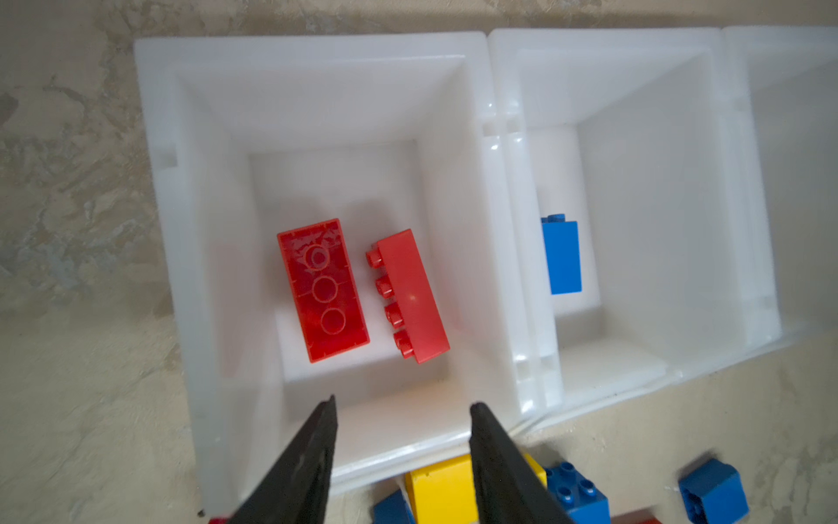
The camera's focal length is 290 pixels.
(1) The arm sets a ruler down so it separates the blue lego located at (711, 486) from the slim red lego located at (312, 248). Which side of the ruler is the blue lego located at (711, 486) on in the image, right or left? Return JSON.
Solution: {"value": "right"}
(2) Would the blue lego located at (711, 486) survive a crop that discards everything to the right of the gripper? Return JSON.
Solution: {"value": "no"}
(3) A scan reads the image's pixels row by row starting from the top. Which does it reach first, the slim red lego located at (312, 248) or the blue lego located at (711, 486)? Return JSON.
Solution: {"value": "the slim red lego"}
